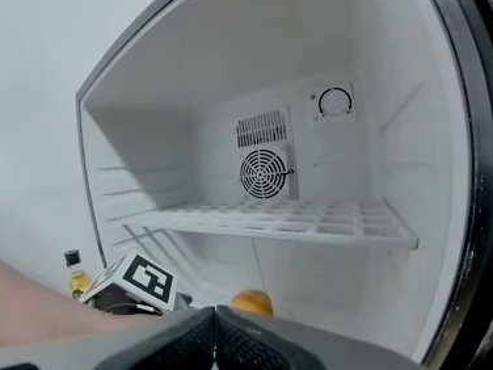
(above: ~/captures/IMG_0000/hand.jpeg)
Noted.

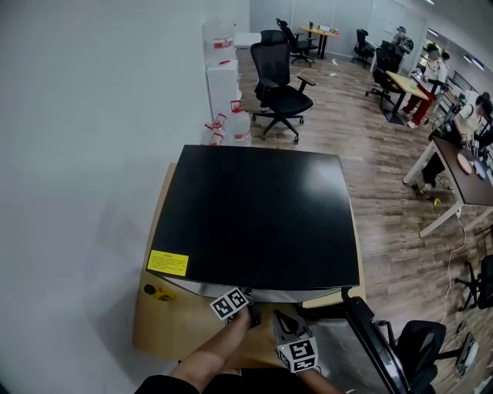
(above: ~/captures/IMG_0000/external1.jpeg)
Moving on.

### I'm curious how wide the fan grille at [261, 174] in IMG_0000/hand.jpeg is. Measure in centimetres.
7.6 centimetres wide.

